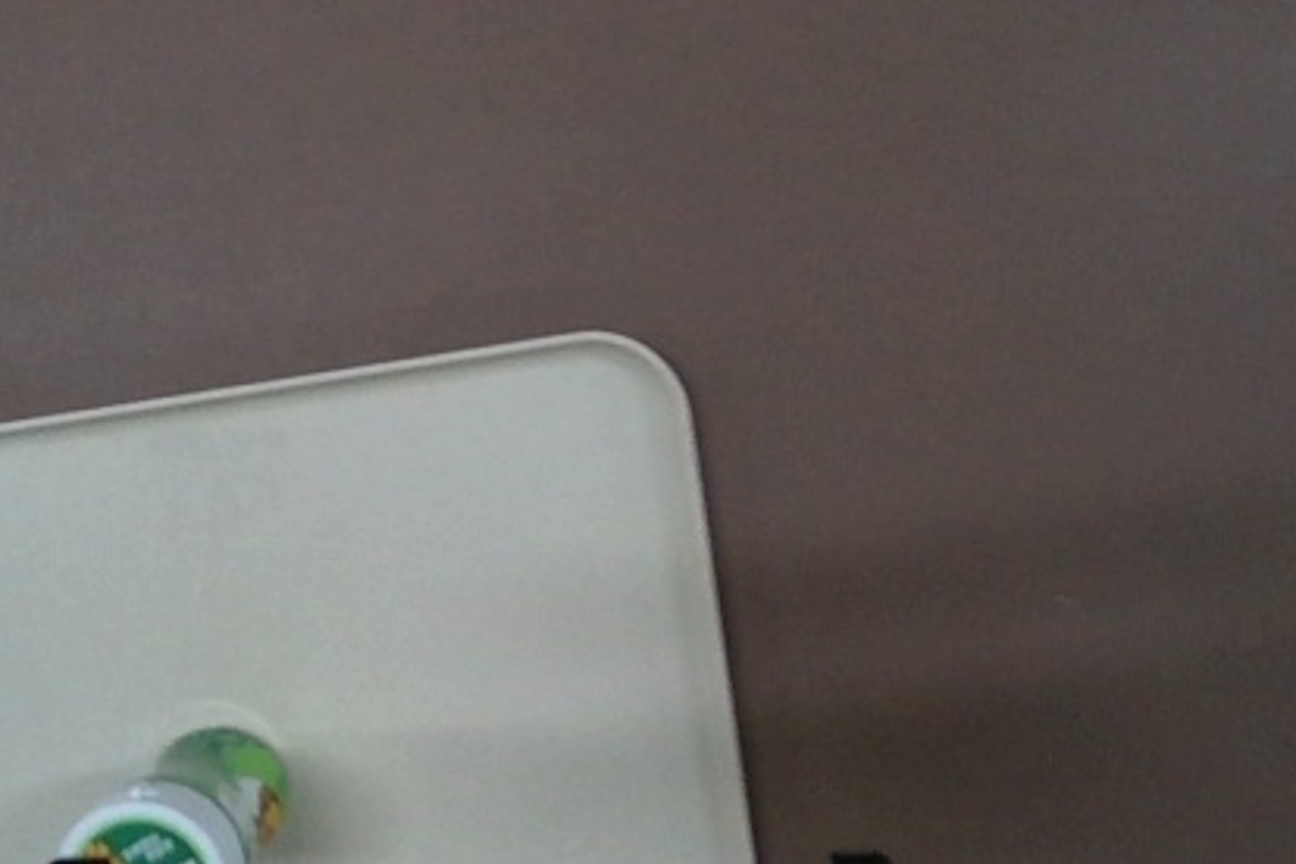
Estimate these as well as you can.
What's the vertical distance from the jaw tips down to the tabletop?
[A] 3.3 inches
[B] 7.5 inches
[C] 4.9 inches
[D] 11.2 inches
D
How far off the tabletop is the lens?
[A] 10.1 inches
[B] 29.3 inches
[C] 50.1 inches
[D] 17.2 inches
D
